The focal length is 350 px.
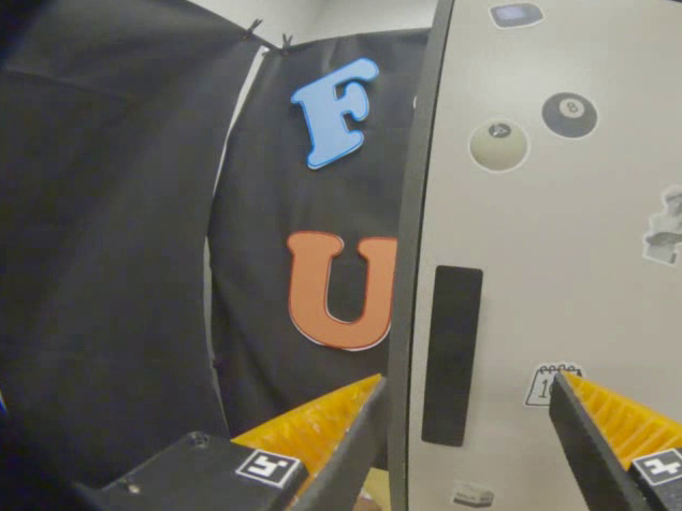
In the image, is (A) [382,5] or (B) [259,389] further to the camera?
(A) [382,5]

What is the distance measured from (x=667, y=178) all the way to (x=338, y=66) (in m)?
1.071

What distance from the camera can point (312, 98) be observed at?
1.011 meters

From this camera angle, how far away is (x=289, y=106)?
104.5 centimetres

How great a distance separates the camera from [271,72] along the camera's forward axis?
110.3 centimetres

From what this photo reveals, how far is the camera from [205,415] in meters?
0.998

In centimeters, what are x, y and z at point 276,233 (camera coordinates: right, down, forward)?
(-18.8, -7.0, 99.8)

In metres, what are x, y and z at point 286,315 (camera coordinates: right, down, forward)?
(-0.158, 0.183, 0.957)

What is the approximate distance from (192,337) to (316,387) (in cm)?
42.8

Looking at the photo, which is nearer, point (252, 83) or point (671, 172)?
point (671, 172)

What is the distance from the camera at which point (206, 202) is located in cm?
104.8

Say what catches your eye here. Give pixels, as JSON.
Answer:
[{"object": "shoe cabinet door", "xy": [625, 282]}]

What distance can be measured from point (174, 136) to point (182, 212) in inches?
10.09

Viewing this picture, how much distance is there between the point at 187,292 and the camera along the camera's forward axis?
1006 millimetres

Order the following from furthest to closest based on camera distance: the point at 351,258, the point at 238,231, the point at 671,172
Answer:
the point at 238,231 > the point at 351,258 > the point at 671,172

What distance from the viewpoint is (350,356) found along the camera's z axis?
845 mm

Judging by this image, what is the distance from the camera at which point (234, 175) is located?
1.079 m

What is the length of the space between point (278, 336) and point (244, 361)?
0.187 metres
